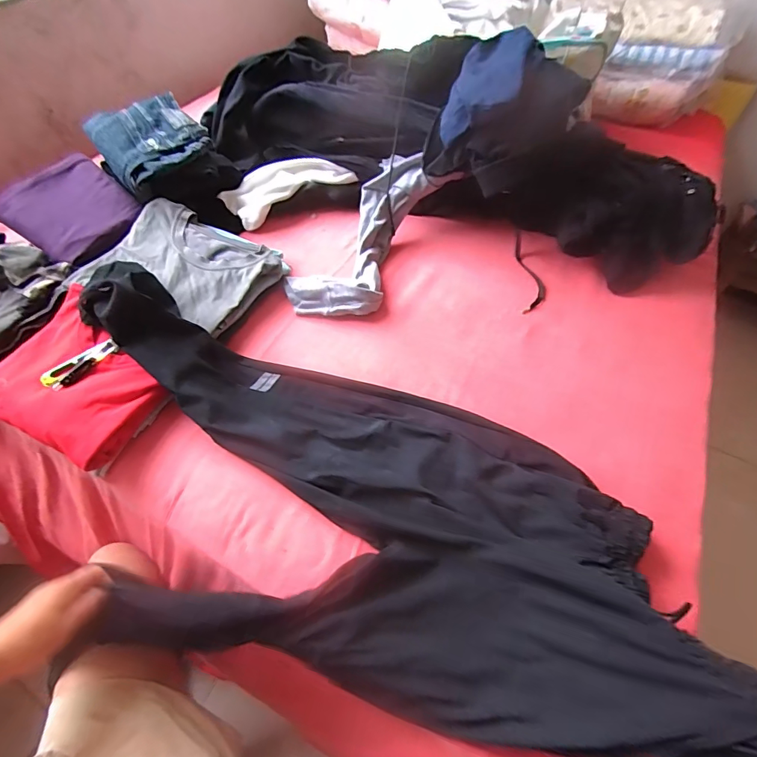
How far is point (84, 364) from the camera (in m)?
0.590
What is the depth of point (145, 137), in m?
0.801
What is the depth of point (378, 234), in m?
0.751
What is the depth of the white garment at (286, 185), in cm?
90.1
